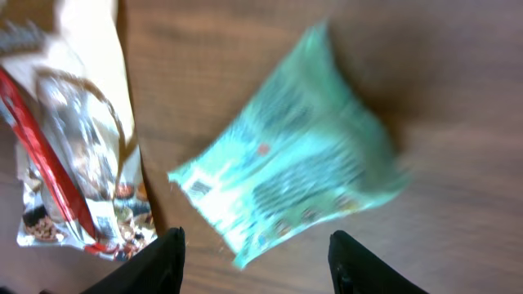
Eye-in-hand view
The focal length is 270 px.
Question: Assuming the snack pouch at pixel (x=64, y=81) stays put, should the barcode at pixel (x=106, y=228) be carried down or up in the picture to reach it?
1) down
2) up
Answer: 2

Question: Which way do we move the barcode to line it up with the gripper, right or left in the photo?
1) right
2) left
Answer: 1

Question: State whether the gripper appears to the left or right of the snack pouch in the photo.
1) right
2) left
Answer: 1

